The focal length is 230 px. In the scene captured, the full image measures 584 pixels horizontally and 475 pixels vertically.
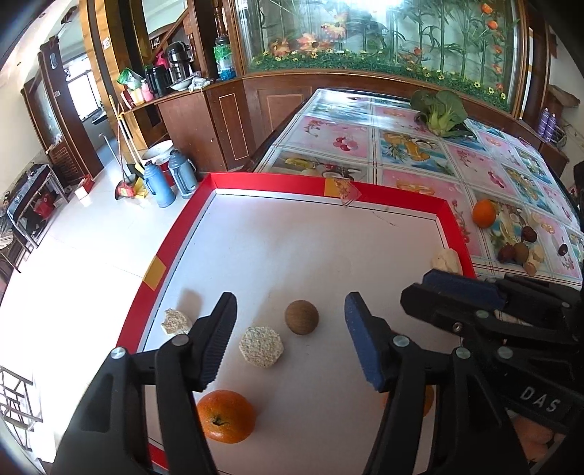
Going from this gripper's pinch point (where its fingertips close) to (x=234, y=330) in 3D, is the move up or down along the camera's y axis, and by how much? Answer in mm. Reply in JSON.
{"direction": "down", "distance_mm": 29}

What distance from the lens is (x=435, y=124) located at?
331 mm

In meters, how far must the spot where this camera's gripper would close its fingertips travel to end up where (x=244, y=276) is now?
0.057

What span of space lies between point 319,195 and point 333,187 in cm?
1.7

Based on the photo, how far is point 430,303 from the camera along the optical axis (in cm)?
9.3

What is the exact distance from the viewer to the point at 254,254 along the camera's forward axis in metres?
0.188

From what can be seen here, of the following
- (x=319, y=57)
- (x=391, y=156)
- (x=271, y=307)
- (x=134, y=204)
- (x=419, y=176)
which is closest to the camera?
(x=271, y=307)

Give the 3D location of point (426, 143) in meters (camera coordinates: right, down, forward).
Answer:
(0.250, -0.178, 0.325)

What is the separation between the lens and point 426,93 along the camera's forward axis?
0.309 meters

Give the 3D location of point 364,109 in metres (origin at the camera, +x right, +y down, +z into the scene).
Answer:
(0.172, -0.299, 0.429)

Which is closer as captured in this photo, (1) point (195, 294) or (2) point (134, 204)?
(1) point (195, 294)

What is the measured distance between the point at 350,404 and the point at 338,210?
0.172 meters

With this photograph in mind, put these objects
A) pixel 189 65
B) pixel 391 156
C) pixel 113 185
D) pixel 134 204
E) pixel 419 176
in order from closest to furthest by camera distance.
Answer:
pixel 419 176 < pixel 391 156 < pixel 189 65 < pixel 134 204 < pixel 113 185

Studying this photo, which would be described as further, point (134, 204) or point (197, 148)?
point (134, 204)

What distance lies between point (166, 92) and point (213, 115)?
415 mm

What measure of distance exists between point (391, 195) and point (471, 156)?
0.934 feet

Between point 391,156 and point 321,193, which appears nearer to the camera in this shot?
point 321,193

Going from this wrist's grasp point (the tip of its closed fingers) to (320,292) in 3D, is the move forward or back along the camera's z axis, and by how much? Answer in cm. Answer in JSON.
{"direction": "forward", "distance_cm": 3.3}

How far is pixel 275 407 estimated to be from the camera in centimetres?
11.2

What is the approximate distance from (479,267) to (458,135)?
34.1 centimetres

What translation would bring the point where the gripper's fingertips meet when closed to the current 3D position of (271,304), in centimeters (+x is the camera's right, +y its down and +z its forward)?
(-1.3, 1.1, 2.8)

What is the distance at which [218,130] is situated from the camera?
4.087 feet

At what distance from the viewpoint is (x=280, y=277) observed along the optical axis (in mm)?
173

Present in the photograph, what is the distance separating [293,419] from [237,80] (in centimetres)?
145.2

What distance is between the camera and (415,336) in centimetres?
13.5

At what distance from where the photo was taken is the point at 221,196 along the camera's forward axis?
0.236 m

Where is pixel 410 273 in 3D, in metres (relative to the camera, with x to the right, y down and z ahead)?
(0.102, 0.027, 0.170)
